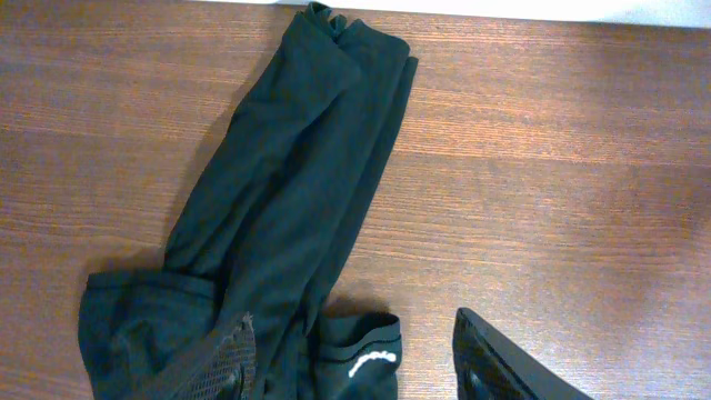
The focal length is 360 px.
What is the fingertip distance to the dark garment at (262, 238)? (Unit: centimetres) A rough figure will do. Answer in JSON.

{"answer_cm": 24}

